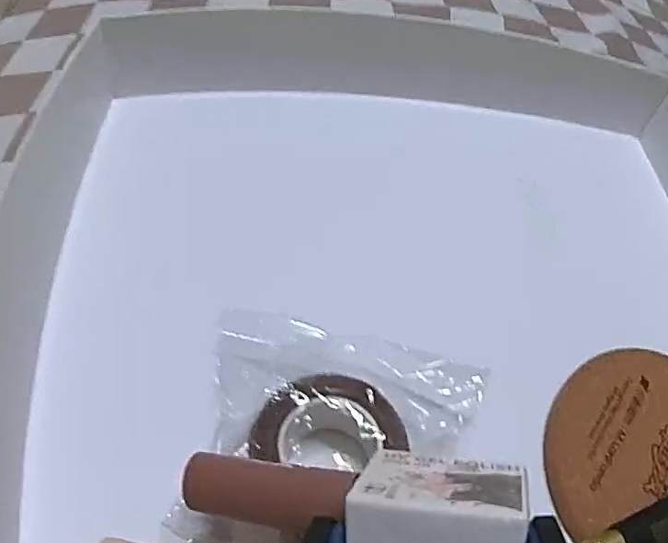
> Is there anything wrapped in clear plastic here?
Yes, a ring-shaped brown item is inside a clear plastic bag.
> Need depth of the brown cylinder near x=270, y=492 from the camera.
12.6 cm
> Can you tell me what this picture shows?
A white tray on a checkered cloth holds a bagged brown ring, a brown cylinder, a small printed white box and a round cork-like disc with dark printing.
> If I'm looking through this camera, how far away is the surface at x=270, y=214?
23.6 cm
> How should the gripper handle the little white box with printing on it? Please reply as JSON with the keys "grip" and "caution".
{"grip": "hold it gently by two opposite sides", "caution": "avoid squeezing hard enough to crush the box"}
> Does the white eraser-like block near x=435, y=525 or the cork coaster near x=647, y=431 sit farther from the camera?
the cork coaster
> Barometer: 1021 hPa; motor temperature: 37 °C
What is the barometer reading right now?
The barometer reads 1021 hPa.
> Guess how far the bagged brown tape roll near x=334, y=417 is from the lens.
15.4 cm
